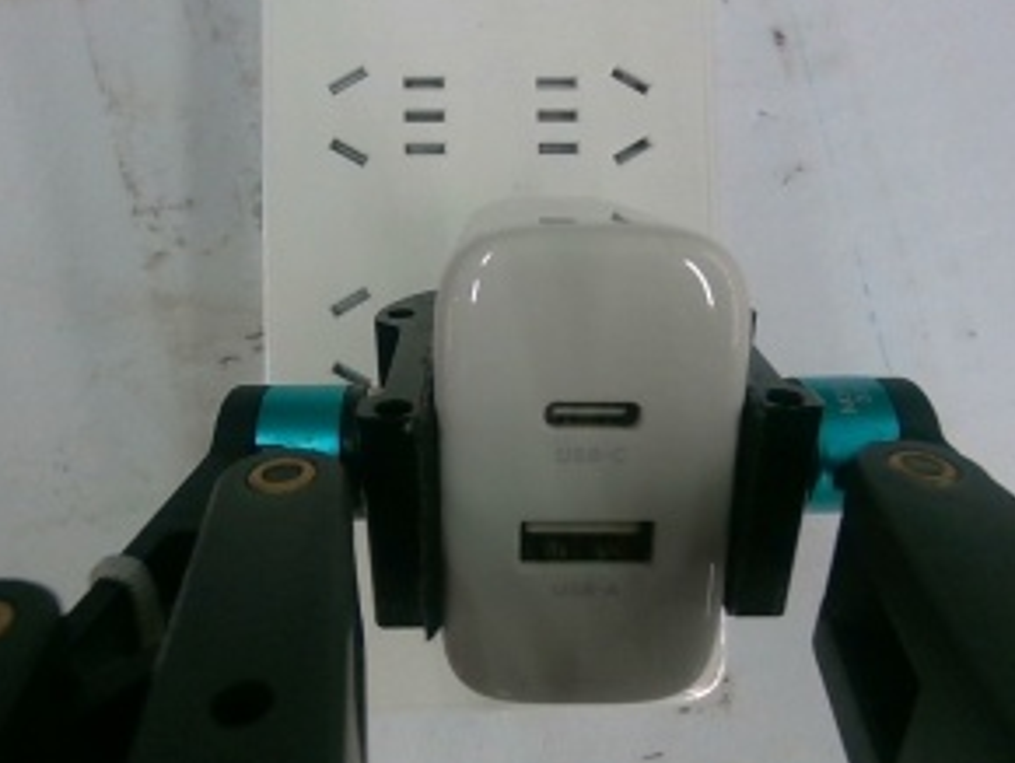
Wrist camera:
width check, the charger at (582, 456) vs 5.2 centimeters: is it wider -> No
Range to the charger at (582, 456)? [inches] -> Its depth is about 3.6 inches.
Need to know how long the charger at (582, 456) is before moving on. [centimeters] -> Looks like 6.1 centimeters.
